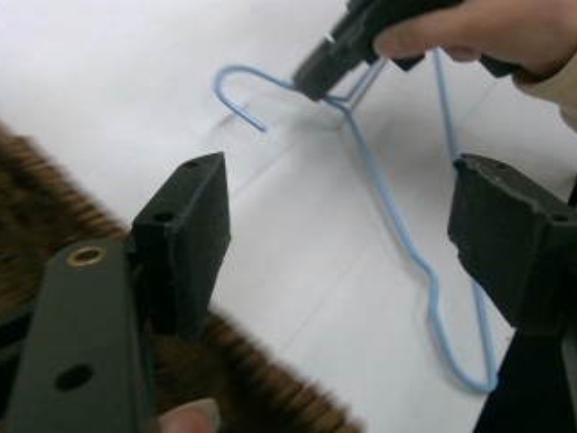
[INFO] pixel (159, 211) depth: 0.082 m.
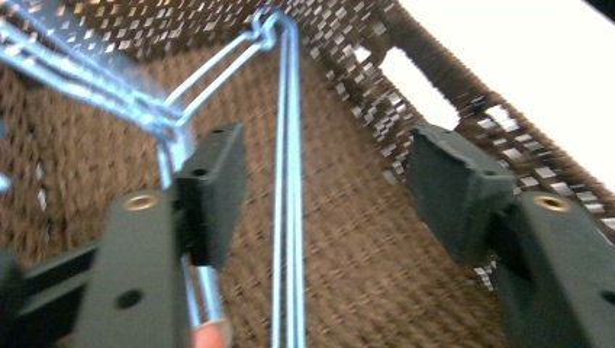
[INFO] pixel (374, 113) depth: 0.270 m.
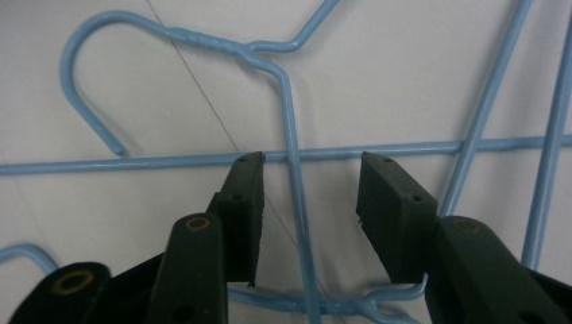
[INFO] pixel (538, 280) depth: 0.058 m.
